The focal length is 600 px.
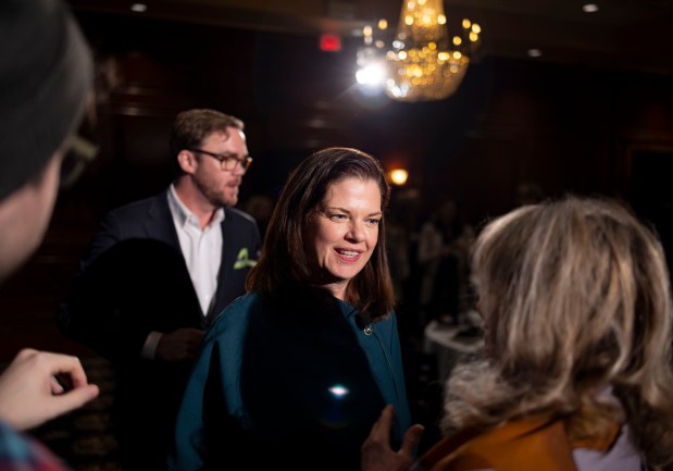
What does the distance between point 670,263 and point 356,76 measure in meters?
4.30

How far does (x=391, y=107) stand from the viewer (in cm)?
816

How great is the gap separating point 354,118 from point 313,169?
6.60 m

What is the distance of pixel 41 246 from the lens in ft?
22.2

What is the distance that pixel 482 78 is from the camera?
857 centimetres

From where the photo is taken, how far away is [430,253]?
764cm

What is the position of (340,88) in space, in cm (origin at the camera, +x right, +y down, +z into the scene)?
(6, -191, 779)

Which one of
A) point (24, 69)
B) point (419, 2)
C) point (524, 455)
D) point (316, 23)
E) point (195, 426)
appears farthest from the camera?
point (316, 23)

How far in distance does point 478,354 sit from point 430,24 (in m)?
4.07

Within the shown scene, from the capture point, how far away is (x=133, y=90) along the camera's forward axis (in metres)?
6.91

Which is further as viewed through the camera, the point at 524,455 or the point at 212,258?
the point at 212,258

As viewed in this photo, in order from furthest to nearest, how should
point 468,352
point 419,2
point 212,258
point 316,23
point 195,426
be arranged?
1. point 316,23
2. point 419,2
3. point 468,352
4. point 212,258
5. point 195,426

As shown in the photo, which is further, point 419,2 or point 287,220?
point 419,2

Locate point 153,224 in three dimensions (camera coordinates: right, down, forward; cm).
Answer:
(-73, -4, 239)

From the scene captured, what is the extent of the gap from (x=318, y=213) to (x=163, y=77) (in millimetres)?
6056

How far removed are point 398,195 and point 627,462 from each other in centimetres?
753

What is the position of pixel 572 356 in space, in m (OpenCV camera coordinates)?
(0.35, 0.18, 0.89)

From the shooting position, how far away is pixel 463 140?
28.3ft

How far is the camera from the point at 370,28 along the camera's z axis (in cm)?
514

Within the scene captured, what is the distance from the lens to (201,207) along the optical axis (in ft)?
8.22

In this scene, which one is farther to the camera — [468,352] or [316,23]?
[316,23]

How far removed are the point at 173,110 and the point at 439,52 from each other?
354 centimetres

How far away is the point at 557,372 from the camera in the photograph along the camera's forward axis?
0.89m
